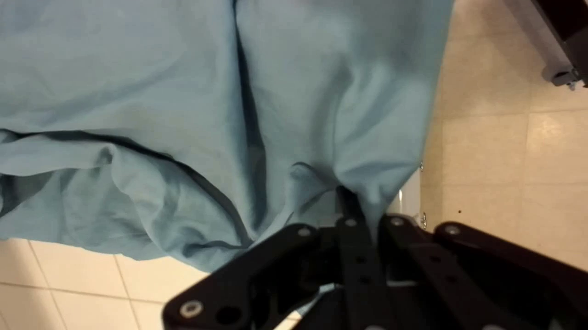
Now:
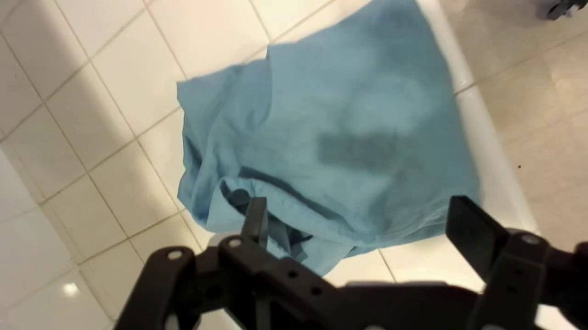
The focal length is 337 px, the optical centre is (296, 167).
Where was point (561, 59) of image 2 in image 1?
[543, 127]
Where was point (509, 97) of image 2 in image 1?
[479, 143]
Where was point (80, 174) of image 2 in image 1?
out of view
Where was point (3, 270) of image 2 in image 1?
out of view
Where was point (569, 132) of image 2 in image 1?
[517, 198]
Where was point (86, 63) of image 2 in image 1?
out of view
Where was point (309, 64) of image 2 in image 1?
[181, 110]
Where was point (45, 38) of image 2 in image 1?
out of view
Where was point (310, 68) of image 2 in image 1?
[183, 116]
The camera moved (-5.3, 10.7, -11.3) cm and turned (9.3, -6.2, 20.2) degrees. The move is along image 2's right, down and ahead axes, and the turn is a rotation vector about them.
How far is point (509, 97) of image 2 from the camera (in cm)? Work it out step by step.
Match in image 1: (479, 143)
Lens distortion: small
With the camera's turn undone = (479, 143) rotated by (-9.3, 6.2, -20.2) degrees = (514, 125)
Parallax in y = 125 - 97 = 28 px
Pixels from centre = 125 - 167 = -42 px
Depth = (focal length * move down - pixels from centre * move ahead) / parallax = (337 * 10.7 - (-42) * (-11.3)) / 28 = (3605.9 - 474.6) / 28 = 3131.3 / 28 = 111.8 cm
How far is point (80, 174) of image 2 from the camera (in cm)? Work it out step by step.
Match in image 1: out of view, so can't triangulate
Depth ~ 49.3 cm
